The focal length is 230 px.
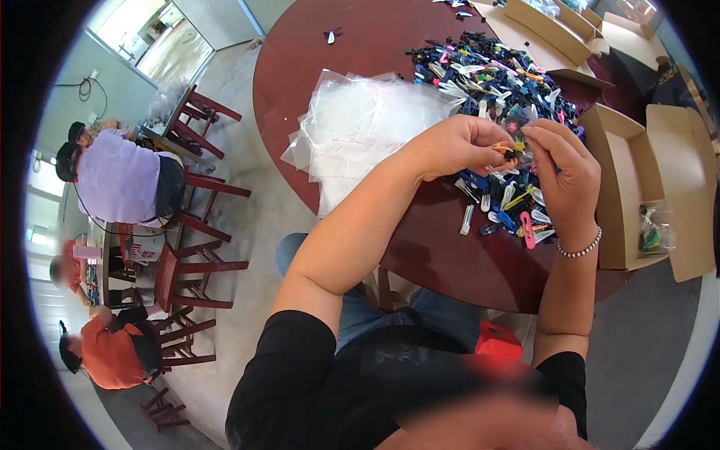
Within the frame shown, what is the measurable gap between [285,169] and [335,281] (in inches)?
8.27

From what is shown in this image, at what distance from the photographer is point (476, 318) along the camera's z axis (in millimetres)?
535

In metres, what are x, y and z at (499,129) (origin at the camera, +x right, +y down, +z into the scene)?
(0.146, -0.117, 0.237)

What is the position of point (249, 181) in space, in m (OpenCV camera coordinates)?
(-0.856, -0.287, 1.323)

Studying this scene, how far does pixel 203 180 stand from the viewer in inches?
42.87

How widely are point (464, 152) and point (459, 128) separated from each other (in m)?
0.028

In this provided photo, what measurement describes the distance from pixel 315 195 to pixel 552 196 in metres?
0.319

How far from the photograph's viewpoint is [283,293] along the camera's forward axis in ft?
0.886

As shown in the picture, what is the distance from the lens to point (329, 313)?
0.280 m

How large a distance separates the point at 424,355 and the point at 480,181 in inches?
9.79

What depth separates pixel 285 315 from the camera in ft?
0.791

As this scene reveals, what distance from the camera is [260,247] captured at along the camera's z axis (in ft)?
4.032

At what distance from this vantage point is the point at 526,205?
0.304 meters

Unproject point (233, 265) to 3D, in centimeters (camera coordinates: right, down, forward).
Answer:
(-82.7, 22.8, 110.3)

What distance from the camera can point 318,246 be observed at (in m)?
0.274

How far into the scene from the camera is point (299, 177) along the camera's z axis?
1.163ft

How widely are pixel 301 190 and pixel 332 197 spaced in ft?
0.191
